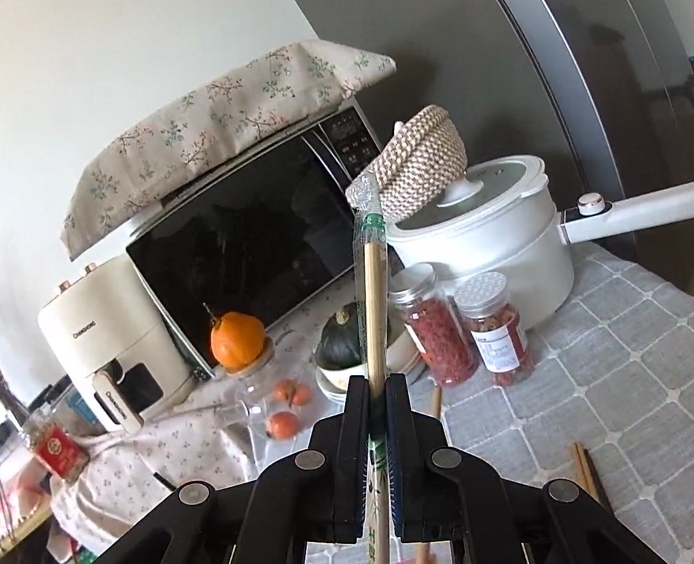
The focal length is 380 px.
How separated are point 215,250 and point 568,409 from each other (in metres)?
0.51

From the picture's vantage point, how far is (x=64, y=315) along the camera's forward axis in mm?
509

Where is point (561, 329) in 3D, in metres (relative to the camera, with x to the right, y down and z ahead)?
(0.254, 0.056, 0.395)

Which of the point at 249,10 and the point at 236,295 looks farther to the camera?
the point at 249,10

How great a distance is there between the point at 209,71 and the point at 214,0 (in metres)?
0.23

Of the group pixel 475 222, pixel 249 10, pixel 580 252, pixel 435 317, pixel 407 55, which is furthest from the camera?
pixel 249 10

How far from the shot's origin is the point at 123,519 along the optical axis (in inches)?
19.84

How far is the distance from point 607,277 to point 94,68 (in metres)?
1.15

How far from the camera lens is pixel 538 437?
0.30 m

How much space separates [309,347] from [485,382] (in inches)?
11.78

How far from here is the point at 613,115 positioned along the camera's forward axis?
16.56 inches

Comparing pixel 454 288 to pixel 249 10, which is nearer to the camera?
pixel 454 288

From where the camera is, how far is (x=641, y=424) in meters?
0.23

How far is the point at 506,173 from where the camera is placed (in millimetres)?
439

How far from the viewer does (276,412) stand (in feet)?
1.82

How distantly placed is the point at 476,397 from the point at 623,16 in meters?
0.77

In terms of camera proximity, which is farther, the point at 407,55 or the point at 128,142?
the point at 407,55

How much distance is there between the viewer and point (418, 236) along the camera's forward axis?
0.41 meters

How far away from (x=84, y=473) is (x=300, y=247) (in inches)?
24.21

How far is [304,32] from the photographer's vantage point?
2.764 ft

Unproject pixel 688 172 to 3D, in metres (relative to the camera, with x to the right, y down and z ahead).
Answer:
(0.790, -0.269, 0.579)

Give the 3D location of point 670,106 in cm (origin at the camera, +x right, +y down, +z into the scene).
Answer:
(70.1, -40.1, 53.0)

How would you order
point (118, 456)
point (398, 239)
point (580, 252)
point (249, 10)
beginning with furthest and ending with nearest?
point (249, 10) > point (118, 456) > point (580, 252) > point (398, 239)
